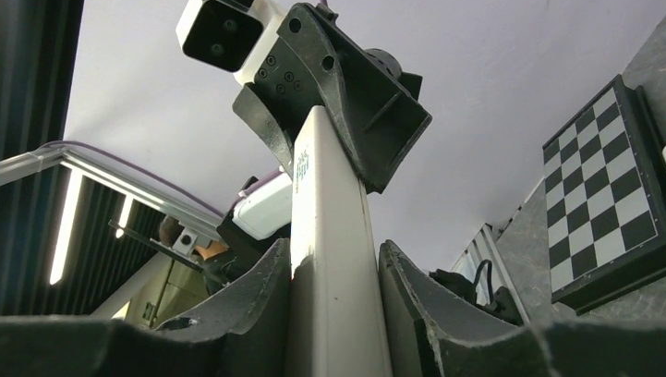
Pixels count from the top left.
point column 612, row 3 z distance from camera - 66 cm
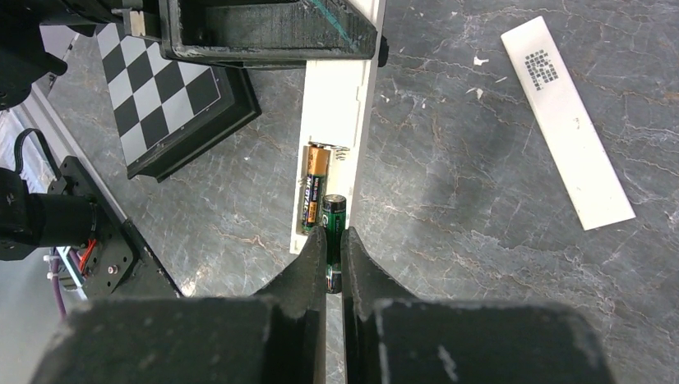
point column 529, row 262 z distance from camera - 24 cm
